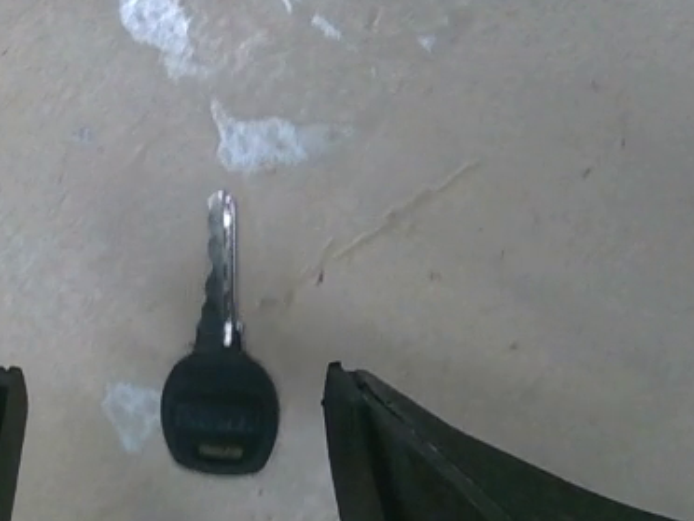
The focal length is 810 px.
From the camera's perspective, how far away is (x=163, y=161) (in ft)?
0.583

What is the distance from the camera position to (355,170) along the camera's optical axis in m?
0.176

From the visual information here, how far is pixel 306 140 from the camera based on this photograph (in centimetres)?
17.6

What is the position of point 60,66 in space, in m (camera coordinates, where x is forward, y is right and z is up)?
(0.175, -0.065, 0.044)

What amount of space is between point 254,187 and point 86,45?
50mm

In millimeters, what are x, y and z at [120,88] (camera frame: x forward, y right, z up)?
(175, -51, 39)

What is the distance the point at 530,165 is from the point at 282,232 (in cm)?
5.3

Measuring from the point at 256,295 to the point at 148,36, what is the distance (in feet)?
0.206

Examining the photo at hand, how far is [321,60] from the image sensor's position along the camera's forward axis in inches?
6.80

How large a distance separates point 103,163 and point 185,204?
0.021 m

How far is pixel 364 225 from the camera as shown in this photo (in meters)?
0.178

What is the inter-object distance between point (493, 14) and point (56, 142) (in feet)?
0.323

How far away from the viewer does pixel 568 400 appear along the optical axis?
183mm

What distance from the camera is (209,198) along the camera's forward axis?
0.586 ft

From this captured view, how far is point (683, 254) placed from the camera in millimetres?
177

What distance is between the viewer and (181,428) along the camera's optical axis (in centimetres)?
18.2

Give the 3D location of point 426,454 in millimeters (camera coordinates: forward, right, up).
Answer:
(99, 9, -22)

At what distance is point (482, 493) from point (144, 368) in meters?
0.116
